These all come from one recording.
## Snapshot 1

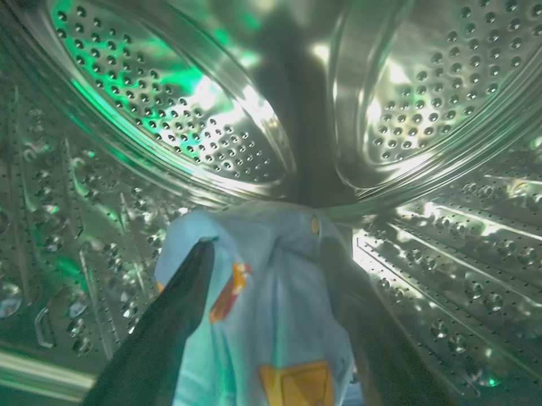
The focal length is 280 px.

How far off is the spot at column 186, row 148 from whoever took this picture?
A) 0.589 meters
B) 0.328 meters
B
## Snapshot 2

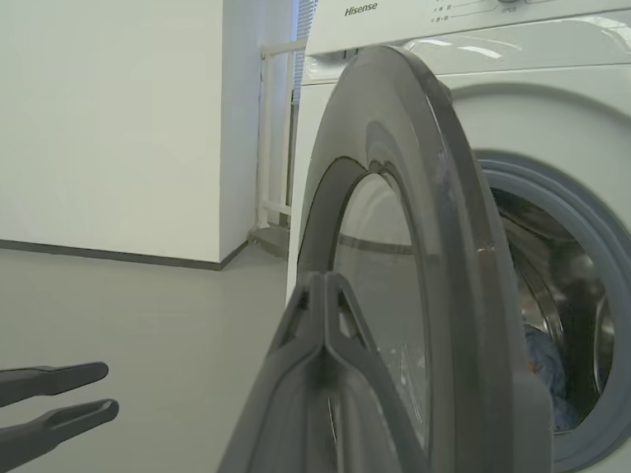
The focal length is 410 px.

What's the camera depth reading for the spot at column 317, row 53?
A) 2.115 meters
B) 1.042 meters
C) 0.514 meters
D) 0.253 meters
C
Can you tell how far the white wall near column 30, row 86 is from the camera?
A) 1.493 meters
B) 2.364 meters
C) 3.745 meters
A
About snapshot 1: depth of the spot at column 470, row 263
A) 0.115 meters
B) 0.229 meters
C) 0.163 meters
B
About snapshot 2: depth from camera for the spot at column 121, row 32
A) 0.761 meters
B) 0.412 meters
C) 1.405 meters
C
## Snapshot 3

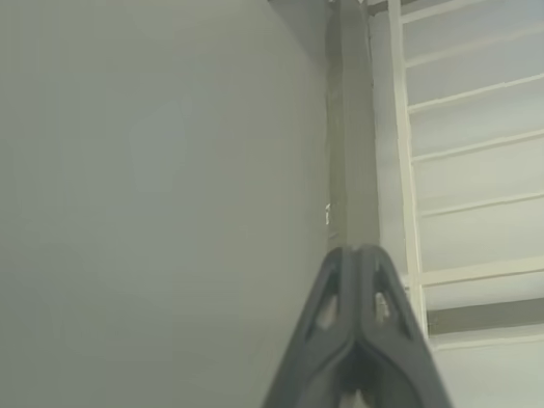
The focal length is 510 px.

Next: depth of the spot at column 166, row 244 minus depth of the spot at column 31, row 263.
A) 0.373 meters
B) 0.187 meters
B
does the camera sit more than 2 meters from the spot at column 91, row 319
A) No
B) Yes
A
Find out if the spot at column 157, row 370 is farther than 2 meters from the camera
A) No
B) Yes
A
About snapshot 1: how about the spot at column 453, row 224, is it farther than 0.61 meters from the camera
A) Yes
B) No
B
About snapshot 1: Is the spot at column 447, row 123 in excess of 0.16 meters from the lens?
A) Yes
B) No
A
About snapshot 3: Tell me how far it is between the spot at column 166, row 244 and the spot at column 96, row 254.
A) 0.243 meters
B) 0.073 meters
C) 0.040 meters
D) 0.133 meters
D
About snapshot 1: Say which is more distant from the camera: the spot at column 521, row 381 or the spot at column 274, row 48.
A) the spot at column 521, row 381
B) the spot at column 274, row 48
B
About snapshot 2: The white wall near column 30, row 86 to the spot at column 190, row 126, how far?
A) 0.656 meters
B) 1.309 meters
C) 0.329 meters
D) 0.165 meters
A
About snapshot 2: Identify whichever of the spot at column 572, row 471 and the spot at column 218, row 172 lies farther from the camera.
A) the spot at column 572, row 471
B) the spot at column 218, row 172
B
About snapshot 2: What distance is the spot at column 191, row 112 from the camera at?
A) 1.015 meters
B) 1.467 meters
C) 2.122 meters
B
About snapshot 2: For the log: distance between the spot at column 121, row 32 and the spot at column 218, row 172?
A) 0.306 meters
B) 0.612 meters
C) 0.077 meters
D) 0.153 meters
B
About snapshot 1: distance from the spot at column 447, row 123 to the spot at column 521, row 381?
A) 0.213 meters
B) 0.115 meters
A
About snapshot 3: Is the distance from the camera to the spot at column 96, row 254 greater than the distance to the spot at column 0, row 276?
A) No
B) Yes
B
